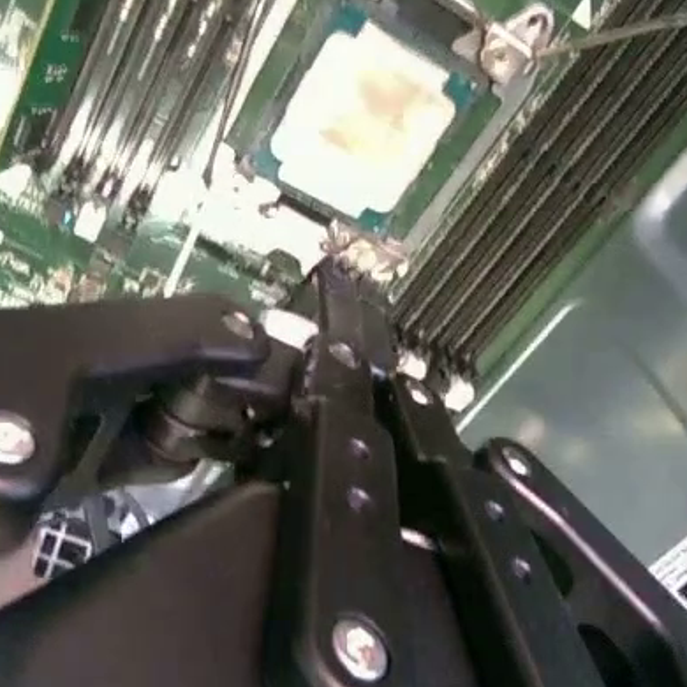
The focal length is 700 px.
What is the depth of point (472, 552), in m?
0.084
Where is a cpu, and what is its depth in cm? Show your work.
Position in the image: (370, 97)
Endpoints: (317, 196), (409, 50)
Span in the image = √((409 − 317)² + (196 − 50)²) = 173 px
Physical span ≈ 4.8 cm
Distance = focal length × physical span ÷ span in the image = 700 × 4.8 ÷ 173 = 19.4 cm
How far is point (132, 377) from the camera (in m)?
0.093
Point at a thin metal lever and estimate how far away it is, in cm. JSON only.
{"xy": [670, 22], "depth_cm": 18.8}
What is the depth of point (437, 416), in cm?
12.3
